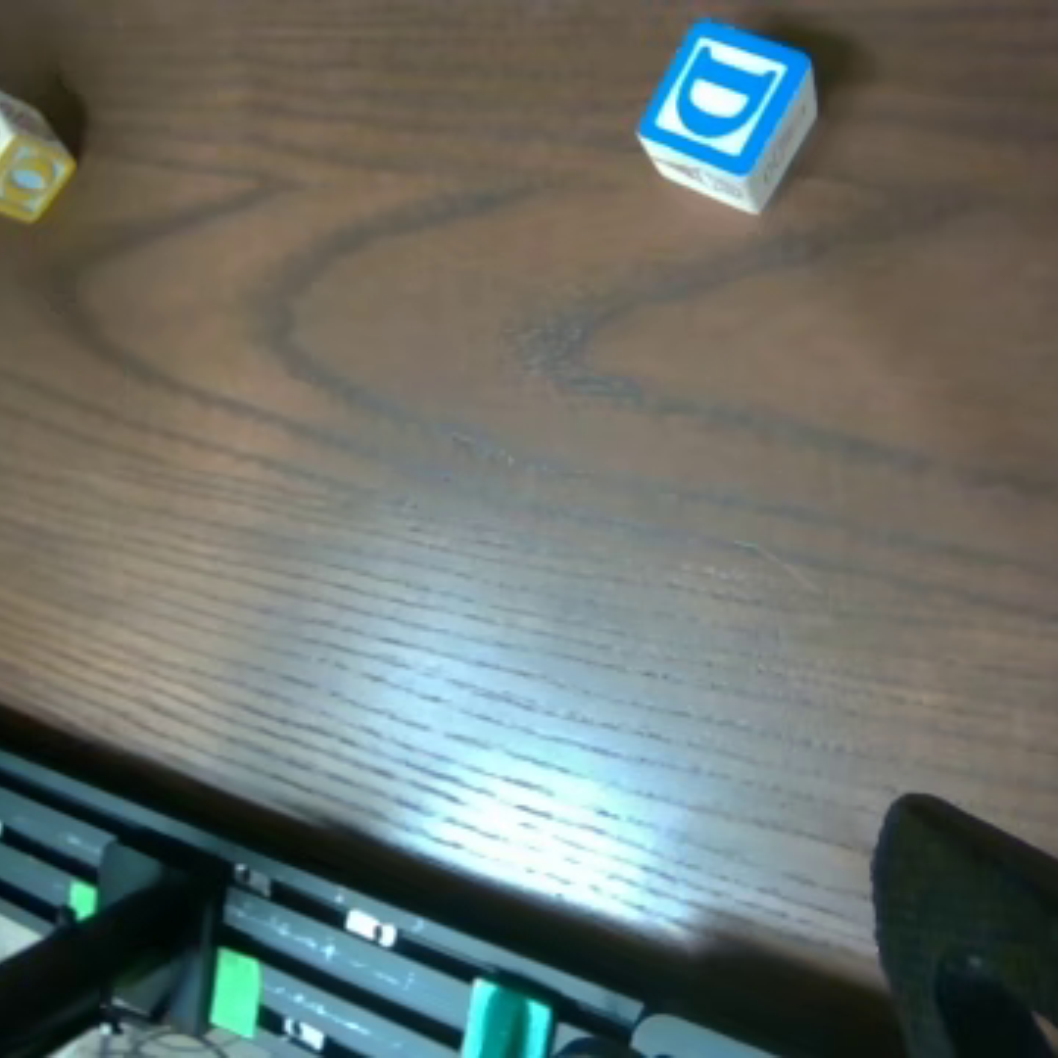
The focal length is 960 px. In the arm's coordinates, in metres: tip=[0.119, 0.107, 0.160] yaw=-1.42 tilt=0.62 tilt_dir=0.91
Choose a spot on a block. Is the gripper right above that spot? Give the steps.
Block: pixel (730, 119)
Where the gripper would land: (693, 662)
Error right in the image ≈ 0.014 m
Error up in the image ≈ 0.128 m
Image right, in the arm's axes = (cos(yaw), sin(yaw)) = (cos(-1.42), sin(-1.42)) = (0.150, -0.989)
Image up, in the arm's axes = (-sin(yaw), cos(yaw)) = (0.989, 0.150)
Move = error right × image right + error up × image up = 0.014 × (0.150, -0.989) + 0.128 × (0.989, 0.150) = (0.129, 0.005) m
Target = tip + move = (0.119, 0.107) + (0.129, 0.005) = (0.248, 0.112) m
Length of the move = √(0.129² + 0.005²) = 0.129 m
Lined up (within 0.02 m)? 0.129 ≥ 0.02, so no
